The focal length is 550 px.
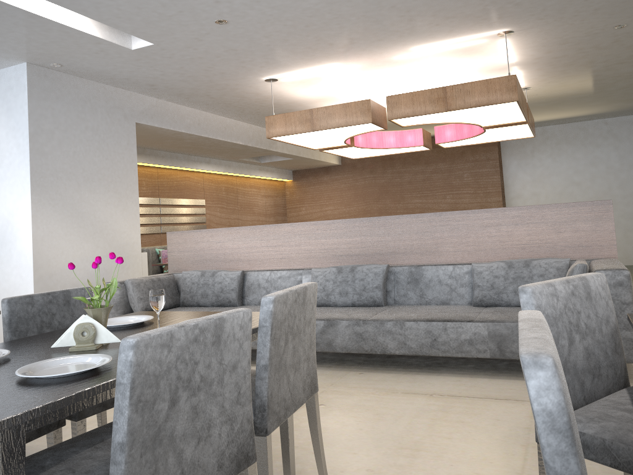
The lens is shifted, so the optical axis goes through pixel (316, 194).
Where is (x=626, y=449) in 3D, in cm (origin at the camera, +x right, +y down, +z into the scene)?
(66, 54, 116)

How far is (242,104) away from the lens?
6.63 m

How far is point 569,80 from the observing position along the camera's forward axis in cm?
649

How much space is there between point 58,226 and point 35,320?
292 cm

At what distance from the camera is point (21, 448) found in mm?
1042

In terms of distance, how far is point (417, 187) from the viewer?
10.2 meters

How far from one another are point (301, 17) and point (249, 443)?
10.8 feet

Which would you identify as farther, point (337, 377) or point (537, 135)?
point (537, 135)

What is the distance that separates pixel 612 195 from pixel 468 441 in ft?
27.1

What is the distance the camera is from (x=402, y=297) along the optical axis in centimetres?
403

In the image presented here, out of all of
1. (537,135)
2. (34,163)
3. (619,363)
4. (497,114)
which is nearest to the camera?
(619,363)

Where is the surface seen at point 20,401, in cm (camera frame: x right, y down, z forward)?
(-59, 41, 109)

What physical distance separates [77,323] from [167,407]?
657 millimetres

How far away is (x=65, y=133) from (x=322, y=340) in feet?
9.95

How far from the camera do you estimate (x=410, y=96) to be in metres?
4.95

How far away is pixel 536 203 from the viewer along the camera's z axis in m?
9.76

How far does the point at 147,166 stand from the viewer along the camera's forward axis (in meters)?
7.68

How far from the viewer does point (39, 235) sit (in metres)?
4.58

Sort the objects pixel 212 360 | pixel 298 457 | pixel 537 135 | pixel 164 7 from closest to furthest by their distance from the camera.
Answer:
pixel 212 360 → pixel 298 457 → pixel 164 7 → pixel 537 135

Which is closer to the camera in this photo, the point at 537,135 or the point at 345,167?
the point at 537,135

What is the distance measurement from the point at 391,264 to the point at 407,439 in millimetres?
1971

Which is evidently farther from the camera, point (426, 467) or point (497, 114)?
point (497, 114)

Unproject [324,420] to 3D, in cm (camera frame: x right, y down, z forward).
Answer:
(4, 111, 269)
